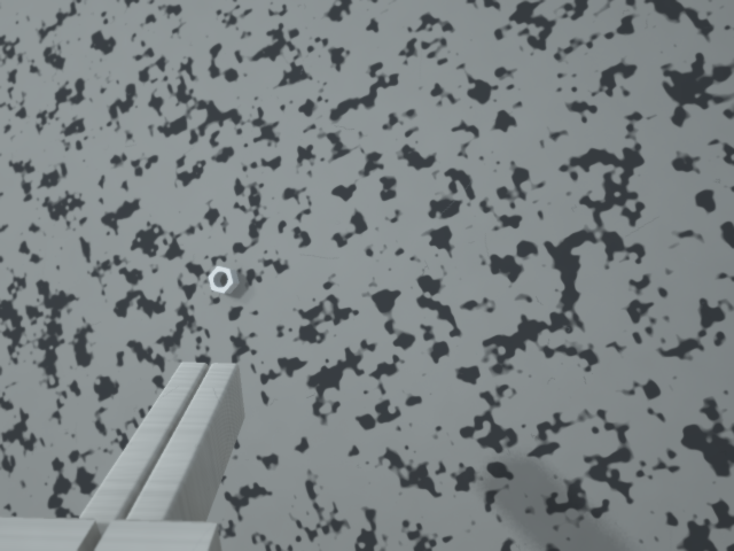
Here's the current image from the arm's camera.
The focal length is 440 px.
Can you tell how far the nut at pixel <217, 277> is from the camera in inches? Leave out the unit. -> 9.2
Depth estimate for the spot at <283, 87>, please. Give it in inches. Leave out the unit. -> 9.4
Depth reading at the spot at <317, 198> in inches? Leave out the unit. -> 9.0
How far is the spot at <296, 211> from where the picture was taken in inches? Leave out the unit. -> 9.1
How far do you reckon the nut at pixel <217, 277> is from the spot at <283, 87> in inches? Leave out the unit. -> 4.2
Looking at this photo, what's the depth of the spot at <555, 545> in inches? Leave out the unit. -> 7.5
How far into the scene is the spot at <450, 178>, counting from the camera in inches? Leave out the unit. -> 8.4
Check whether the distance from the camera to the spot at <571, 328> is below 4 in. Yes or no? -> no
